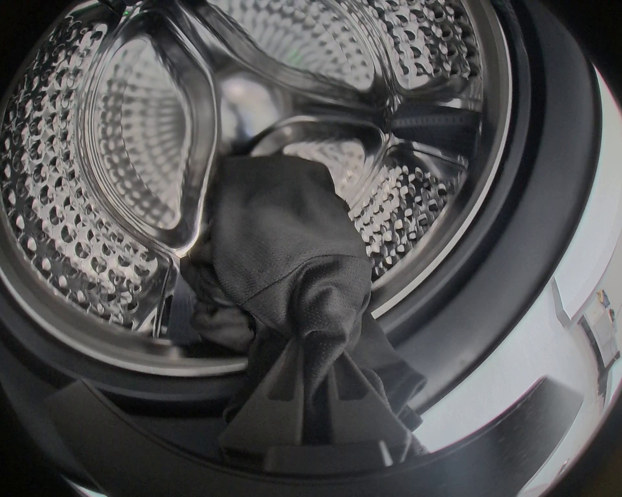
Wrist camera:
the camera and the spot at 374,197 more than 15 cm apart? Yes
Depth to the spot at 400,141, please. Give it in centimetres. About 26.8 cm
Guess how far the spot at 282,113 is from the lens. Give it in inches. About 7.1 in
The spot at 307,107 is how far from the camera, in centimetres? About 19.2 cm
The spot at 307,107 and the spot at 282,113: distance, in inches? About 1.6 in
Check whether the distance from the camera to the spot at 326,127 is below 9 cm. No
